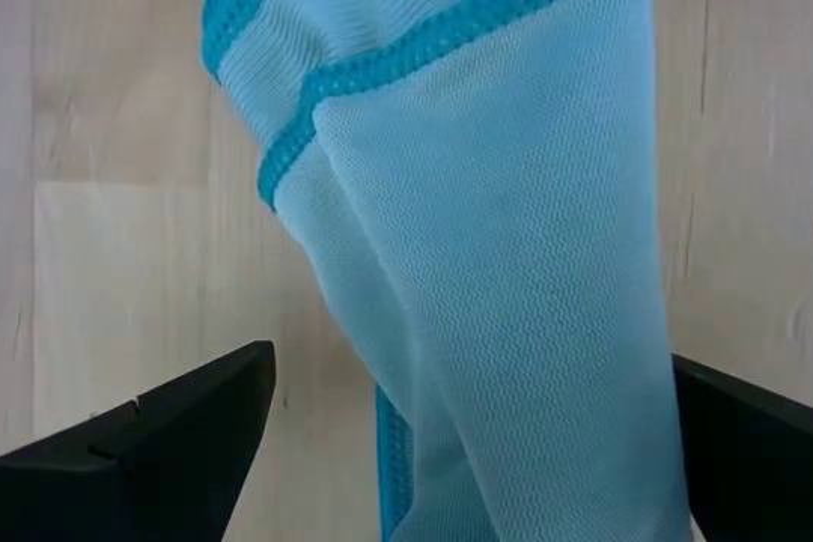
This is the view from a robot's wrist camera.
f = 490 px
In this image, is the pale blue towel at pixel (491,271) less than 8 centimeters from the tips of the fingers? yep
